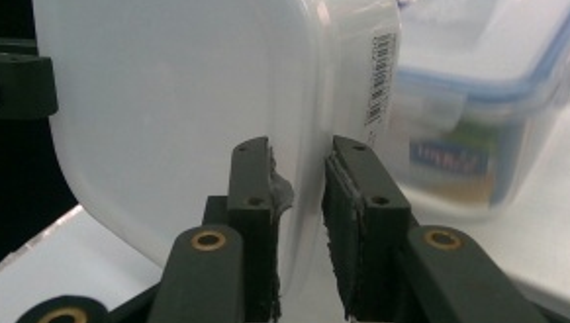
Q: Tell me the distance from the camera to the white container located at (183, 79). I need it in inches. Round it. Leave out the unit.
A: 5
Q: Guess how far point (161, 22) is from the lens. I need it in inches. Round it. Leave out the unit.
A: 5
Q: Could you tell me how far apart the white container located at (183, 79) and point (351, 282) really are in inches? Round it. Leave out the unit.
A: 3
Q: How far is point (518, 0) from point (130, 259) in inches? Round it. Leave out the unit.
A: 17
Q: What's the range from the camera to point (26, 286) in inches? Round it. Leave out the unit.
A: 19
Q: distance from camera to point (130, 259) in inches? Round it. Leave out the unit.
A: 19
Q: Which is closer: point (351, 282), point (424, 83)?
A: point (351, 282)
